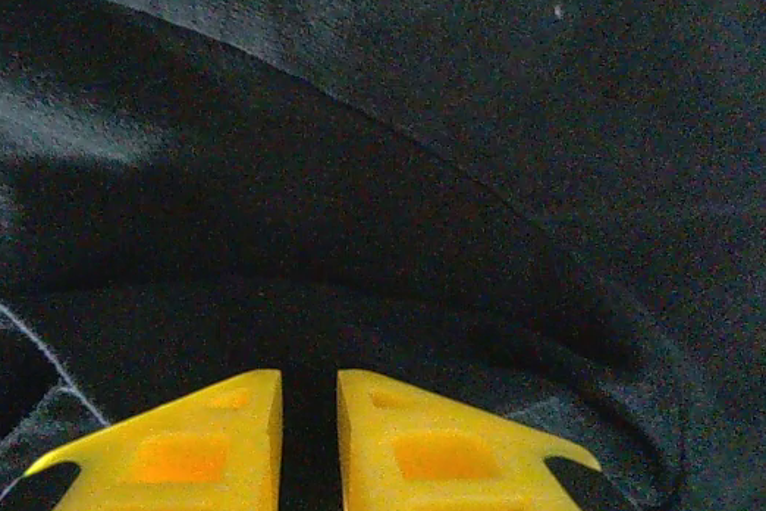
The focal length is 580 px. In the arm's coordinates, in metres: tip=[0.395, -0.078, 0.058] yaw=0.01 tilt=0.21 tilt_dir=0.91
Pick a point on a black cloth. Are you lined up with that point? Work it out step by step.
Black cloth: pixel (214, 103)
Going straight down, the gripper lands at: (310, 400)
Gap right in the picture: about -0.014 m
Gap up in the picture: about 0.044 m
Picture right, in the arm's axes = (cos(yaw), sin(yaw)) = (cos(0.01), sin(0.01)) = (1.000, 0.010)
Picture up, in the arm's axes = (-sin(yaw), cos(yaw)) = (-0.010, 1.000)
Move = gap right * picture right + gap up * picture up = -0.014 * (1.000, 0.010) + 0.044 * (-0.010, 1.000) = (-0.014, 0.044) m
New position = tip + move = (0.395, -0.078) + (-0.014, 0.044) = (0.381, -0.034) m
Length of the move = sqrt((-0.014)^2 + 0.044^2) = 0.046 m
Lined up (within 0.02 m)? 0.046 >= 0.02, so no
